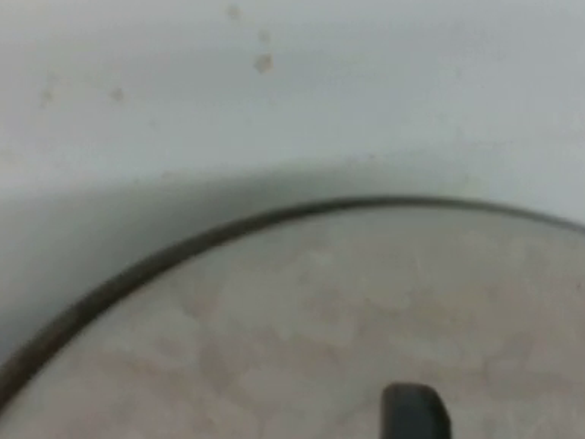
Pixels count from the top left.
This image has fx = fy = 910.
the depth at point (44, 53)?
Roughly 10 in.
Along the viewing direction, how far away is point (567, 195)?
14 in or so.
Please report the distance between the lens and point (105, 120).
About 11 in.
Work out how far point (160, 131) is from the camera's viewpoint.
11 in from the camera.
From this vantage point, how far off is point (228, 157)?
12 in.
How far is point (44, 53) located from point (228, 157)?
About 3 in.
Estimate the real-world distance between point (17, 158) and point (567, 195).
Best guess: 8 in.
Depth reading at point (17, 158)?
Maybe 11 in.
